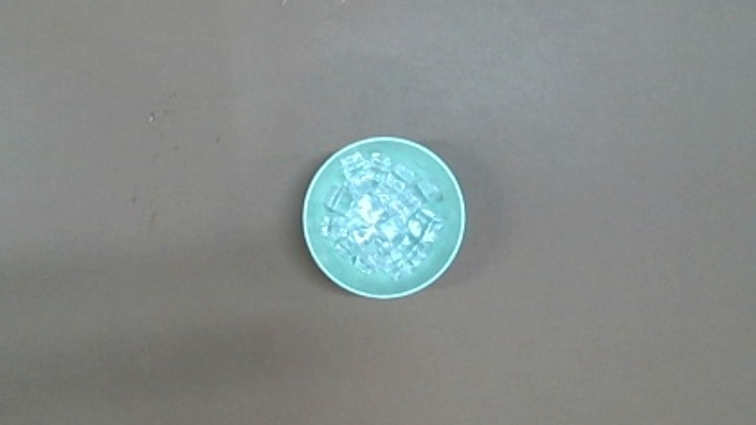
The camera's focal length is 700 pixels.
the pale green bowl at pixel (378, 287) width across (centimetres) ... 13.7
